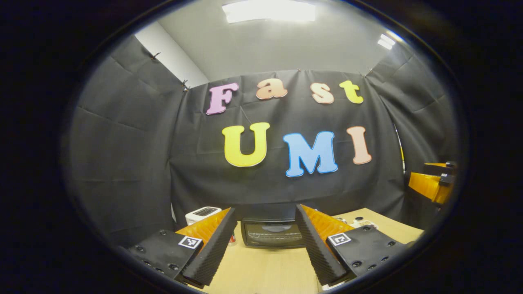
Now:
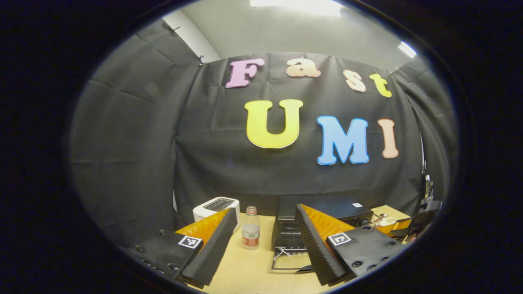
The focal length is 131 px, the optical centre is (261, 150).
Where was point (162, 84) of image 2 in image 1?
[153, 114]
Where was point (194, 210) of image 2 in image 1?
[186, 215]
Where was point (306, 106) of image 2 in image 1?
[273, 127]
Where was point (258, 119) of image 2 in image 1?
[233, 143]
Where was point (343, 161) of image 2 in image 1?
[310, 172]
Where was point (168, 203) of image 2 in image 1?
[167, 213]
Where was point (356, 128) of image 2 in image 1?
[321, 140]
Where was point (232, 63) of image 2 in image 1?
[211, 90]
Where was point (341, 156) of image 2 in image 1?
[308, 168]
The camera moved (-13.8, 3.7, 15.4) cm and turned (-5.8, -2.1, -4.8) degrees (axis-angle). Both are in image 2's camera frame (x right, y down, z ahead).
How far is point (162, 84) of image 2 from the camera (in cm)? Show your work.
Match in image 1: (153, 114)
Lens distortion: too large to triangulate
Depth by eye ≈ 58.7 cm
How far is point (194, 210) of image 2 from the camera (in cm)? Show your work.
Match in image 1: (186, 215)
Lens distortion: too large to triangulate
Depth by eye ≈ 40.9 cm
